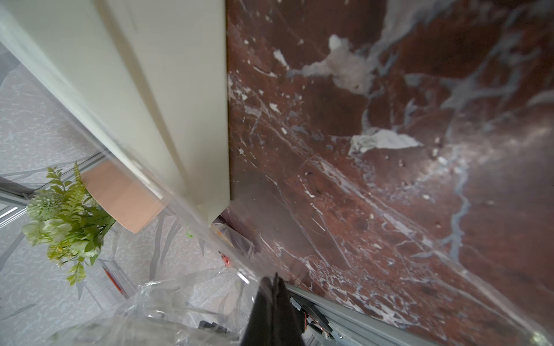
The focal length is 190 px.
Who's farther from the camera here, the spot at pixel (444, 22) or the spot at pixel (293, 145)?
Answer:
spot at pixel (293, 145)
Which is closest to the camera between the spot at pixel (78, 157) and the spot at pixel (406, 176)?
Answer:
spot at pixel (406, 176)
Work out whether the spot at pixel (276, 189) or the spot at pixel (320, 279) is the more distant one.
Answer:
spot at pixel (320, 279)
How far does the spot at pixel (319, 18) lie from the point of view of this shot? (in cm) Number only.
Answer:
7.3
